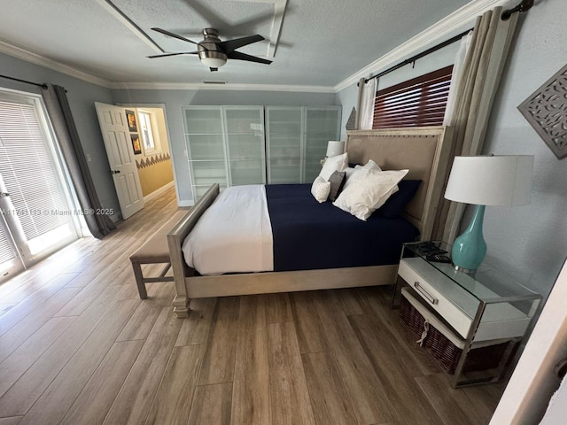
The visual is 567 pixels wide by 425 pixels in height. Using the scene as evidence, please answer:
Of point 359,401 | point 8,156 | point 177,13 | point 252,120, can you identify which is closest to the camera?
point 359,401

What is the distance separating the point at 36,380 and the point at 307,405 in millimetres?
1629

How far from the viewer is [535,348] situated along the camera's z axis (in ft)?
1.38

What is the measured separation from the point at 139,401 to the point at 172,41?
120 inches

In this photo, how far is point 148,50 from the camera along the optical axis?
2.57 m

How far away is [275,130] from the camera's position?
4445mm

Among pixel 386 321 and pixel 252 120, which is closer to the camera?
pixel 386 321

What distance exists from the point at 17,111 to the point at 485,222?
4.70 m

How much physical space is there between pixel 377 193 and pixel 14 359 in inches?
112

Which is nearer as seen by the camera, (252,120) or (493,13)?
(493,13)

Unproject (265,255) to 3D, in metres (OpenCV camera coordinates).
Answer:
(-0.14, 0.34, 1.77)

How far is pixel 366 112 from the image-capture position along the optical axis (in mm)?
3232

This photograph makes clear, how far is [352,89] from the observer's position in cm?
384

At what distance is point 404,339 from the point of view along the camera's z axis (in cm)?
161

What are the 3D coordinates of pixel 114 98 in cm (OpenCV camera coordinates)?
(-310, -209, 417)

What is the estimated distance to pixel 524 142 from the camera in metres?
1.44

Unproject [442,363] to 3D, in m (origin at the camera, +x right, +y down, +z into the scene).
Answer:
(1.00, 0.95, 1.42)

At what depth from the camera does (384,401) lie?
124cm

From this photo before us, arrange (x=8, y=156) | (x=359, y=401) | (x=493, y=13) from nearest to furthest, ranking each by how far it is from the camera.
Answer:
(x=359, y=401)
(x=493, y=13)
(x=8, y=156)

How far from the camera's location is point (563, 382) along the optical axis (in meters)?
0.37

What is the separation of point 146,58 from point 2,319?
9.88 feet

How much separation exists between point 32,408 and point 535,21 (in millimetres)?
3624

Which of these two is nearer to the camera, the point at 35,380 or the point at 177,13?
the point at 35,380
